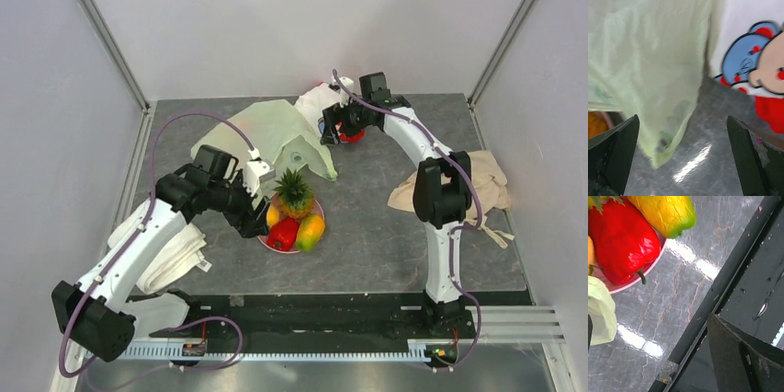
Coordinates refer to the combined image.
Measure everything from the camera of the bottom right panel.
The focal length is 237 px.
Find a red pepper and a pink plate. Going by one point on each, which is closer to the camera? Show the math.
Red pepper: at (624, 241), depth ≈ 24.6 cm
Pink plate: at (624, 286), depth ≈ 29.3 cm
Compare the depths: 24.6 < 29.3
Closer to the camera: red pepper
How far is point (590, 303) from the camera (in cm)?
21.4
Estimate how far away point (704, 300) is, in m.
0.377
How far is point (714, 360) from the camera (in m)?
0.131
